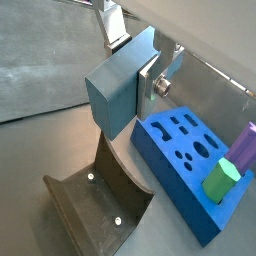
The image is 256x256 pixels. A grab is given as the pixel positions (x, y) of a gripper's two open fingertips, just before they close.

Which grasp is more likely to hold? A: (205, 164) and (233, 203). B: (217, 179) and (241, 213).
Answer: A

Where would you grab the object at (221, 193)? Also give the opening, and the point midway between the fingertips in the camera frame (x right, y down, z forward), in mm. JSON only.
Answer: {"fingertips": [[205, 167], [233, 199]], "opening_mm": 60, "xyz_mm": [177, 78, 293]}

